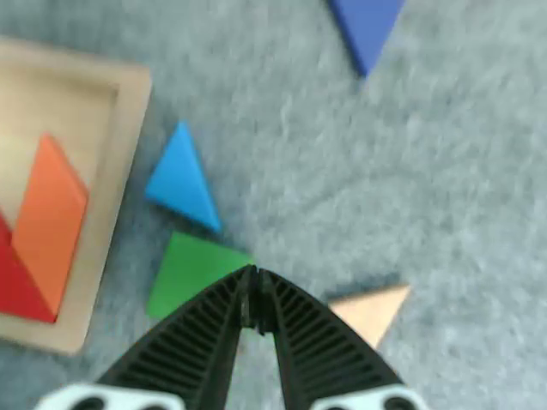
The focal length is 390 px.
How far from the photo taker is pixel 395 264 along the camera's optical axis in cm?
16.2

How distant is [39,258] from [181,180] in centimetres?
6.3

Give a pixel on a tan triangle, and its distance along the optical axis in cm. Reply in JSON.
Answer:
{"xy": [372, 313], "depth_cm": 15.3}

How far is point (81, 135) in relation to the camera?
167 mm

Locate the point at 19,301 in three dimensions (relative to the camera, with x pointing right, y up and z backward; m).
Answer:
(-0.098, -0.037, -0.153)

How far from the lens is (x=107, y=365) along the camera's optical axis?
0.528 feet

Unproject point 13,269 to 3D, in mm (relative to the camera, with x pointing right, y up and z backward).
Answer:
(-101, -25, -154)

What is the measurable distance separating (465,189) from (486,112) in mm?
36

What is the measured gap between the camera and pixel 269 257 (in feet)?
0.54

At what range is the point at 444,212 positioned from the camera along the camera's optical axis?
164mm

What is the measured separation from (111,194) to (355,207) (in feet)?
0.33

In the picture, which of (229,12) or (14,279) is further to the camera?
(229,12)

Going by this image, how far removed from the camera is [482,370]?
0.519 feet

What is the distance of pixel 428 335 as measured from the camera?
160 millimetres

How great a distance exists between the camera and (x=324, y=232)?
0.538 feet

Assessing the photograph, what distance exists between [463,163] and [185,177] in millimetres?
118
